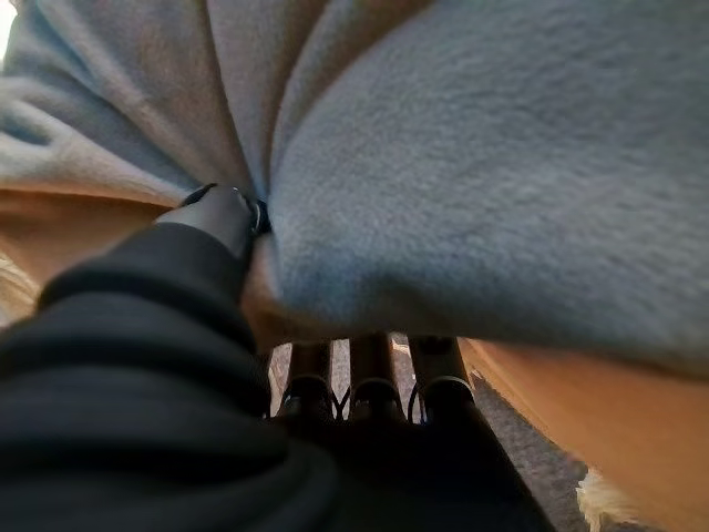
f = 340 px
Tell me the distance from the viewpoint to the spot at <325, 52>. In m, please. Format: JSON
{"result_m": 0.073}
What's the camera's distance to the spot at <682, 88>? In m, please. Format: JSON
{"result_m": 0.046}
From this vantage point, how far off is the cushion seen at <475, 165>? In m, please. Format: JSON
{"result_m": 0.059}
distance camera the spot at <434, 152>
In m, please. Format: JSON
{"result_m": 0.063}
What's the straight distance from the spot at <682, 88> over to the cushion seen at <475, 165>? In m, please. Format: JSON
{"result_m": 0.026}
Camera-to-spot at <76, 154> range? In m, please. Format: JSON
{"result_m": 0.099}
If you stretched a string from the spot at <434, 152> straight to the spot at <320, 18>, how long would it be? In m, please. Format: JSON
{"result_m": 0.038}
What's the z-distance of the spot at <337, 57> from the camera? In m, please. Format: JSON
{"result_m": 0.073}
